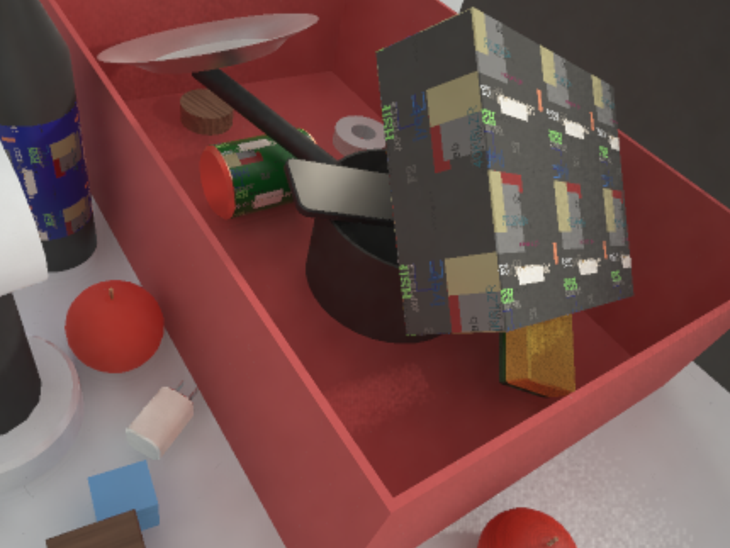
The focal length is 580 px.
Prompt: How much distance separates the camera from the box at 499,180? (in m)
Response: 0.319 m

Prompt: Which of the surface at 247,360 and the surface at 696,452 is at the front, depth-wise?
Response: The surface at 247,360

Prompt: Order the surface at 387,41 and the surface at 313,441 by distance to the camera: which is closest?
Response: The surface at 313,441

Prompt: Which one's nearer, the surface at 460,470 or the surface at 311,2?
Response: The surface at 460,470

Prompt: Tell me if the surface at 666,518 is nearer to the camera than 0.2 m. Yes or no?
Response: No

